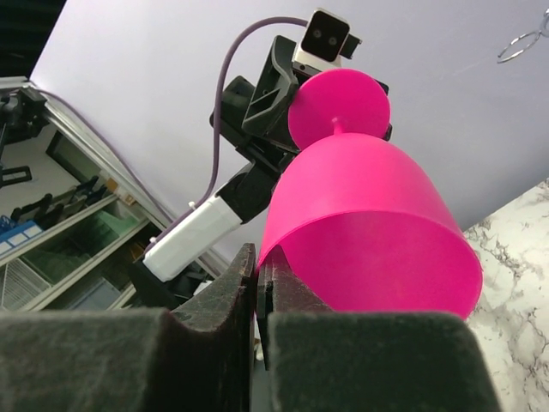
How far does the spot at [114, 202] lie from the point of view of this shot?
about 2706 mm
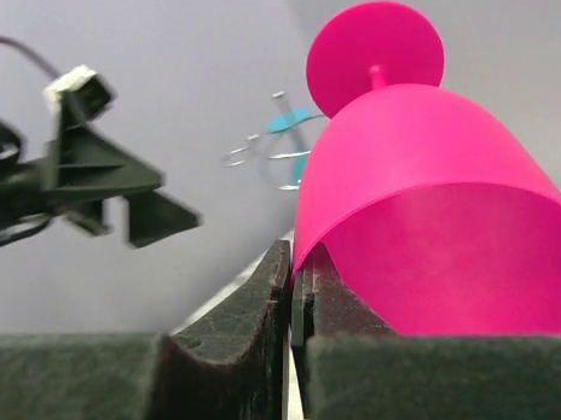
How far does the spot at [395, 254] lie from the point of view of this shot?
about 176 mm
